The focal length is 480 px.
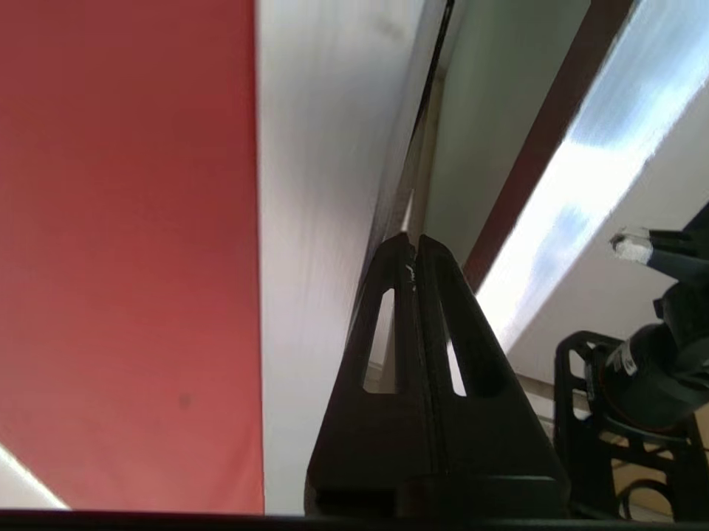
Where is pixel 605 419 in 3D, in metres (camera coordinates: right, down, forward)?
(0.250, 0.153, 0.462)

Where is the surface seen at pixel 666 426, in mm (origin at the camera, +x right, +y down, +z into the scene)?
(305, 158, 448)

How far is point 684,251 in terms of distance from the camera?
0.32 meters

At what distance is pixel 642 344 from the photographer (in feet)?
1.42

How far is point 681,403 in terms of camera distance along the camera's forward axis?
1.362 feet

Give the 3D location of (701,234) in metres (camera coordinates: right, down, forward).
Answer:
(0.254, -0.023, 0.336)

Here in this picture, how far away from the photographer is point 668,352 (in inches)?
15.80

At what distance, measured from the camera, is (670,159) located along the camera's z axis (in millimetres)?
797

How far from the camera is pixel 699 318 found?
0.35 meters

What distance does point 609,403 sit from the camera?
1.521ft

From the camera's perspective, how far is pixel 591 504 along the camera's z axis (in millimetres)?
423

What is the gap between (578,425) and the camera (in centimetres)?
46.9
